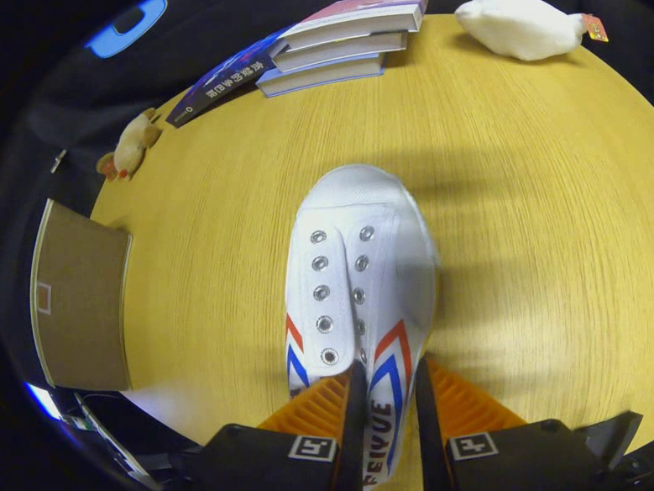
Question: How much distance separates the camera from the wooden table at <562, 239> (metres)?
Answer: It's 0.131 metres away.

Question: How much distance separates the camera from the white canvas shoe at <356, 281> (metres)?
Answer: It's 0.141 metres away.

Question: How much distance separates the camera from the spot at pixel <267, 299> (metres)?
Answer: It's 0.210 metres away.

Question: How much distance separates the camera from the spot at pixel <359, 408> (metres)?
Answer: It's 0.100 metres away.

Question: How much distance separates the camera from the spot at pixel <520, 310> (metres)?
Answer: It's 0.131 metres away.

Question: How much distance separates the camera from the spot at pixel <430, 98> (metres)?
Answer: It's 0.219 metres away.

